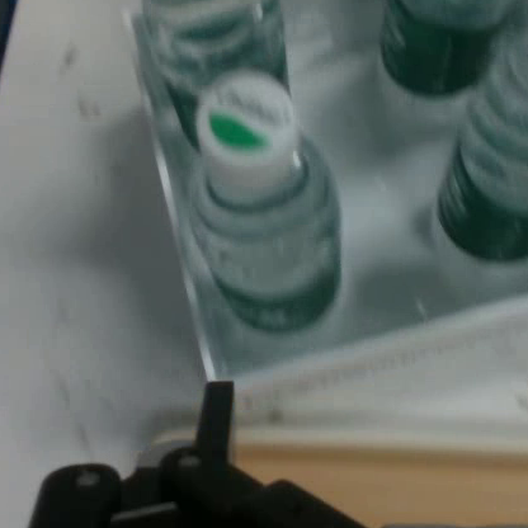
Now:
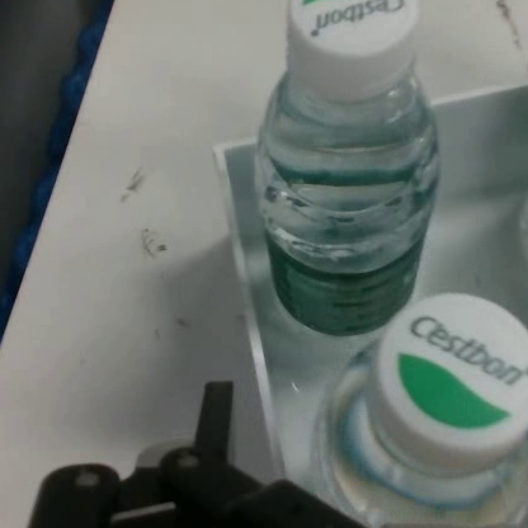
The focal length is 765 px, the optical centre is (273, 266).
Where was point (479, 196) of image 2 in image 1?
[350, 52]
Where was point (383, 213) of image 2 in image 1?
[237, 49]
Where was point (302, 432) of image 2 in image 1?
hidden
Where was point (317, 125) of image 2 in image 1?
out of view
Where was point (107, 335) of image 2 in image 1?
[56, 182]
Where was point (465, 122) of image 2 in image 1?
out of view
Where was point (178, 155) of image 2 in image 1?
[104, 33]
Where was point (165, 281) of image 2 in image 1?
[100, 137]
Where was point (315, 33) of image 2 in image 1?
out of view
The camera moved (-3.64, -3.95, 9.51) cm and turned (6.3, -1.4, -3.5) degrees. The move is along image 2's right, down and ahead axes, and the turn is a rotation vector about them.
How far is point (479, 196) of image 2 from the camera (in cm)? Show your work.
In image 1: (350, 52)
Lens distortion: small
Corrected for the turn = (350, 52) rotated by (-6.3, 1.4, 3.5) degrees = (377, 145)
Disparity in x = 377 - 479 = -102 px
Pixels from centre = 377 - 273 = 104 px
Depth = (focal length * move right - pixels from centre * move ahead) / disparity = (765 * (-3.64) - 104 * 9.51) / (-102) = (-2784.6 - 989.04) / (-102) = -3773.64 / (-102) = 37.0 cm
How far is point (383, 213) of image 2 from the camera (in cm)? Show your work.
In image 1: (237, 49)
Lens distortion: small
Corrected for the turn = (237, 49) rotated by (-6.3, 1.4, 3.5) degrees = (267, 136)
Disparity in x = 267 - 383 = -116 px
Pixels from centre = 267 - 273 = -6 px
Depth = (focal length * move right - pixels from centre * move ahead) / disparity = (765 * (-3.64) - (-6) * 9.51) / (-116) = (-2784.6 - (-57.06)) / (-116) = -2727.54 / (-116) = 23.5 cm
